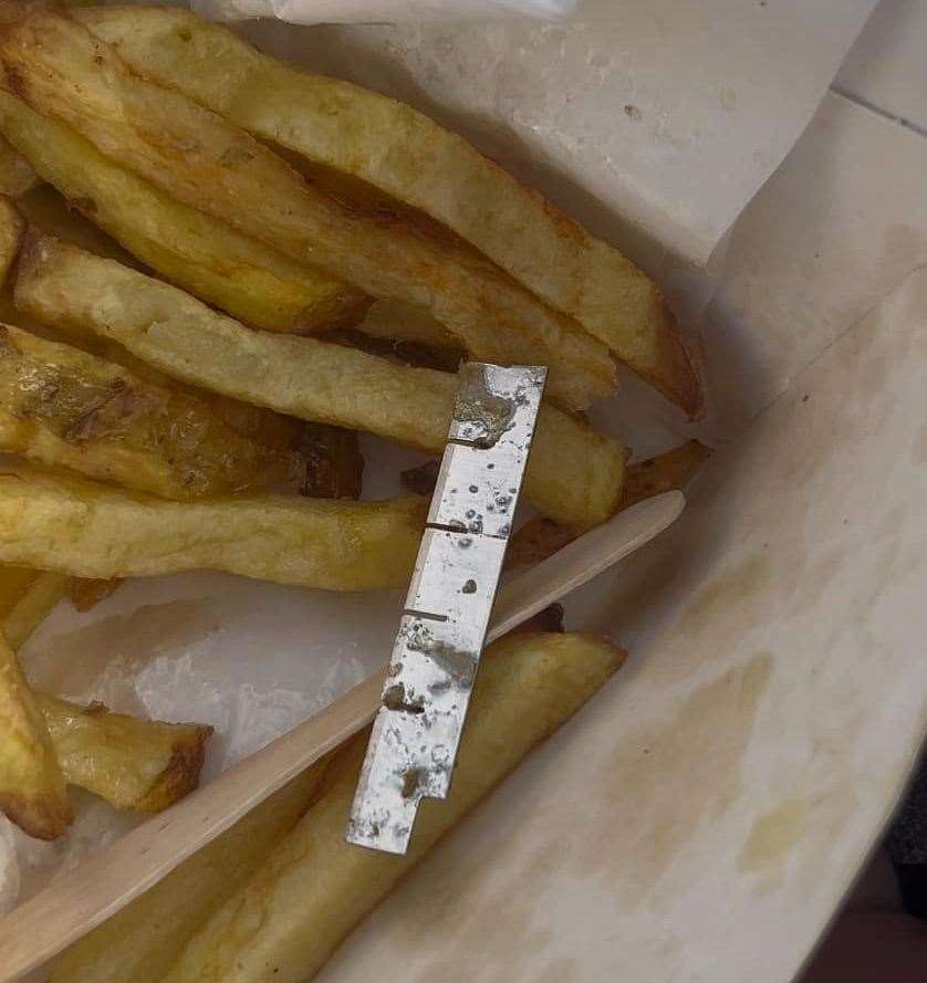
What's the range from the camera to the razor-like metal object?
18.9 centimeters
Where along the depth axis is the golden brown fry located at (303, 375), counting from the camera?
19.1 centimeters
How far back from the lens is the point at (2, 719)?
18.2 centimeters
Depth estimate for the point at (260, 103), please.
18.8 centimeters
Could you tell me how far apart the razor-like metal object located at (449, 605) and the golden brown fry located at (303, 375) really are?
3.2 centimeters
